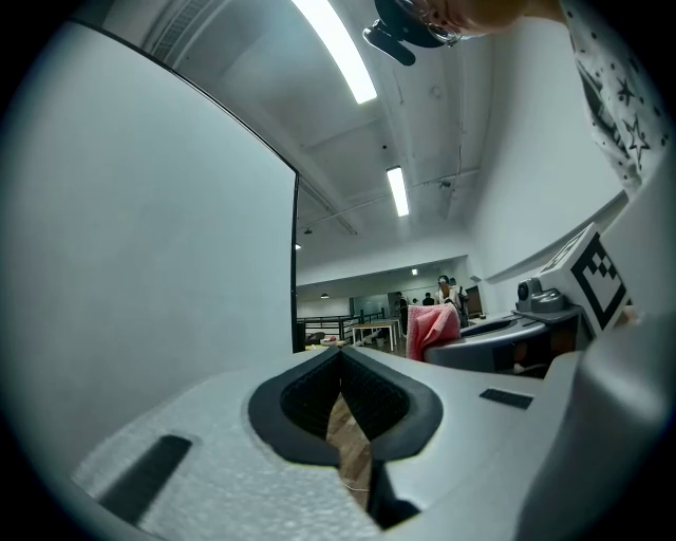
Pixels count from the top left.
**Guess how far the spot at column 428, row 277 is from the lens. Measure in meters.**
~5.07 metres.

**Depth to the spot at column 191, row 216, please. Measure in meters.**
~0.24 metres.

**What depth does the camera see the spot at column 451, row 156 at? Measure in meters.**
~1.95 metres.

**Would you say the spot at column 402, row 165 or the spot at column 367, row 174 is farther from the camera?**
The spot at column 367, row 174.

**Depth to the spot at column 410, row 182, please. Measure in meters.**
~2.48 metres.

